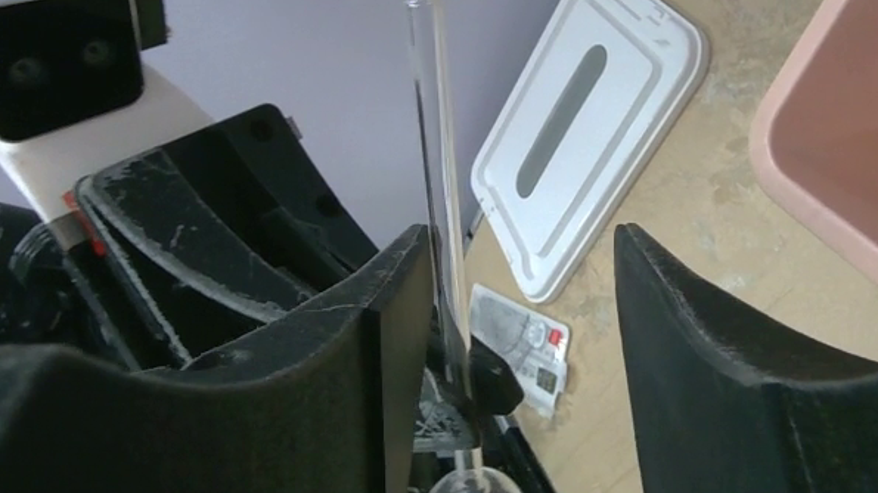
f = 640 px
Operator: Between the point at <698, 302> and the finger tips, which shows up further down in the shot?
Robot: the point at <698, 302>
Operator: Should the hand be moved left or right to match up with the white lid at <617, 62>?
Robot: right
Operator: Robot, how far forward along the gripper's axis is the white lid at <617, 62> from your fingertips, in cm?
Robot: approximately 34.1 centimeters
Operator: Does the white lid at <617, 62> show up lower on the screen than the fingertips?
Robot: no
